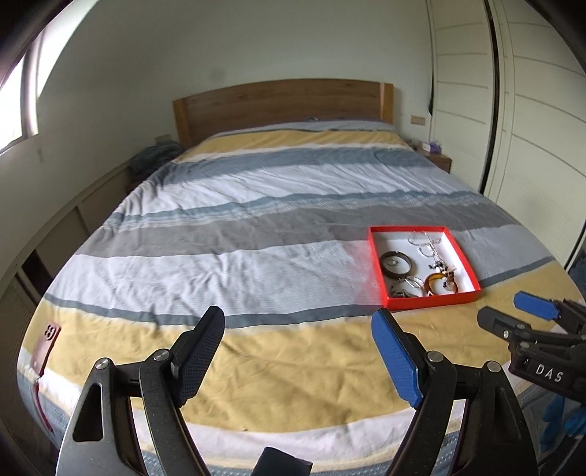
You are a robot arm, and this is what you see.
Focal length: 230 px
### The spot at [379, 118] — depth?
That's 161.8 cm.

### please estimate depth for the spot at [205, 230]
Close to 58.9 cm.

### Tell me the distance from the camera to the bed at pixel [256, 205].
Maybe 67.8 cm.

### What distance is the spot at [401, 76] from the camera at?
Somewhere near 142.1 cm.

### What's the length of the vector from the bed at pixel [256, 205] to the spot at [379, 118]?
About 160.0 cm, straight-line.

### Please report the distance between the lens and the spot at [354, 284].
Approximately 40.8 cm.

